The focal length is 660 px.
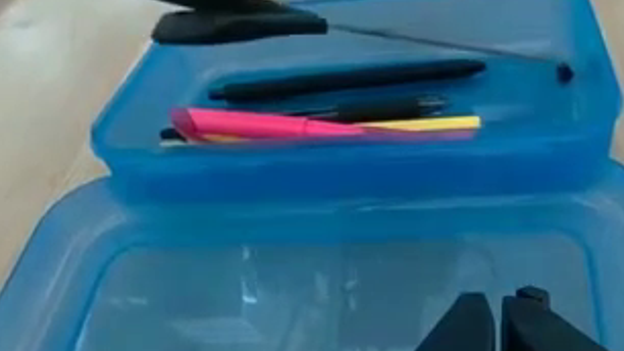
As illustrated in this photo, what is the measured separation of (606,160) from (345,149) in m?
0.099

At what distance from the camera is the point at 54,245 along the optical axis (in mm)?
269

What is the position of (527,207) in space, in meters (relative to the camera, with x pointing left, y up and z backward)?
(-0.084, -0.012, -0.249)

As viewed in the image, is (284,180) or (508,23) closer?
(284,180)

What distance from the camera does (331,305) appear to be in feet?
0.798

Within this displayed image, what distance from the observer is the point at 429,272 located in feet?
0.801

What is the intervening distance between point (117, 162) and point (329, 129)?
8.9cm

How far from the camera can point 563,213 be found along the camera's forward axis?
0.792 ft

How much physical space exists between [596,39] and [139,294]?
215 mm

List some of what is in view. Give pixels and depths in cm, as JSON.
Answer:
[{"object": "pink pen", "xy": [310, 125], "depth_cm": 30.4}]

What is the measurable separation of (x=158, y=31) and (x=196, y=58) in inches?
3.21

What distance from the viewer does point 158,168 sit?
27.3 centimetres

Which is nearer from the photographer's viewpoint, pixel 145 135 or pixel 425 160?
pixel 425 160

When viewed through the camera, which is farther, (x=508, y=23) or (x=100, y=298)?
(x=508, y=23)

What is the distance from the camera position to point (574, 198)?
0.789 feet

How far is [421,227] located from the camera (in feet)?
0.848

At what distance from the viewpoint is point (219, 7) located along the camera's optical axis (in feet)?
0.957

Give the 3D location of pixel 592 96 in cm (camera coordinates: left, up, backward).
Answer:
(-12.0, 3.4, -27.0)
